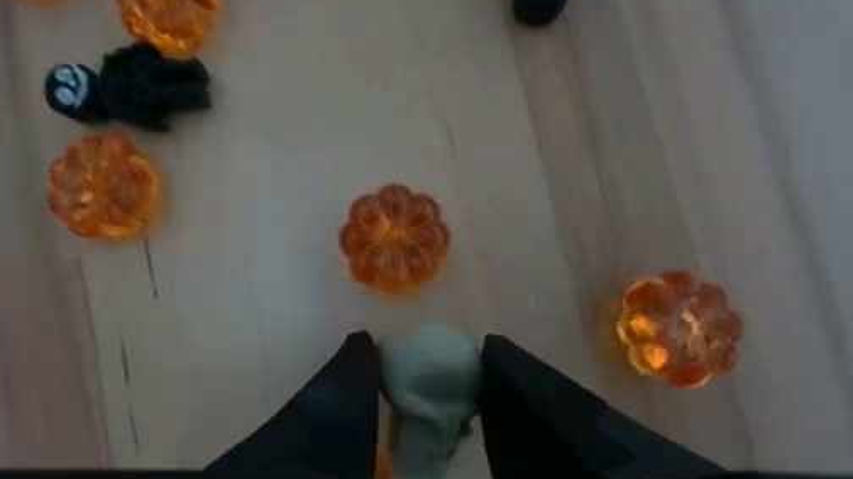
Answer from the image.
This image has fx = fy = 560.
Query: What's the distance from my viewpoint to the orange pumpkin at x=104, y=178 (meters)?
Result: 0.125
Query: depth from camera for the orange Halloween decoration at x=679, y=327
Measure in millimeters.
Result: 114
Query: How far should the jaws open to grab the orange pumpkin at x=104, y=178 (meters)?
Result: 0.024
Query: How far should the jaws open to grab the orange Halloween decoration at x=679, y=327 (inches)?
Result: 0.9
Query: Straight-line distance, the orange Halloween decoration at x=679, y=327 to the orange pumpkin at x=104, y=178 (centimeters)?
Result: 12.9
